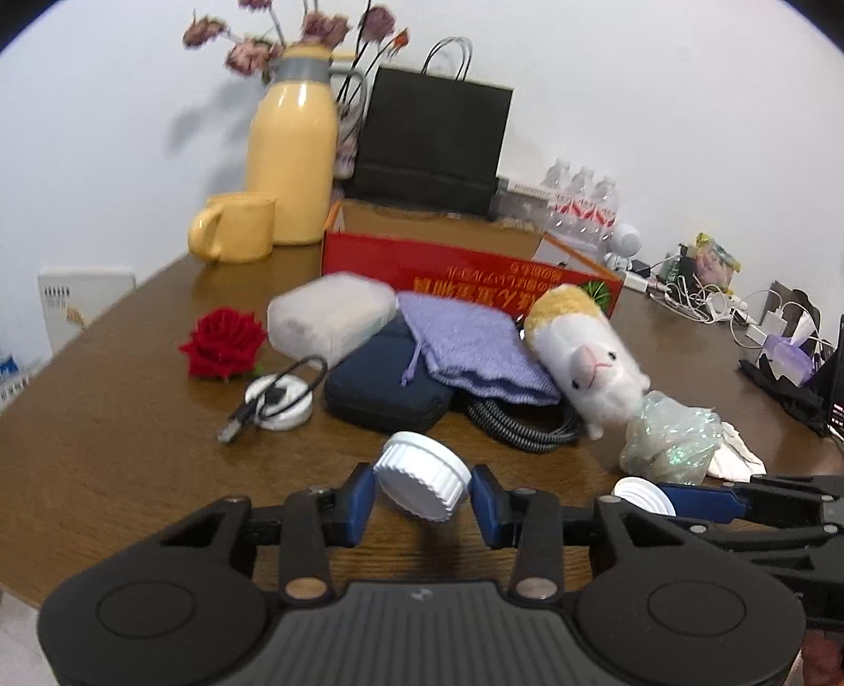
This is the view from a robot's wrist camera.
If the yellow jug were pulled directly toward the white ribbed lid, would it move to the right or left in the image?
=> right
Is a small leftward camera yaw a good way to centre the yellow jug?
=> yes
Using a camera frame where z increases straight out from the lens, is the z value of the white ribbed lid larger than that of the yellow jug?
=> no
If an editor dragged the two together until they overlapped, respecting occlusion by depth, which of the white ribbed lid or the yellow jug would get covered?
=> the yellow jug
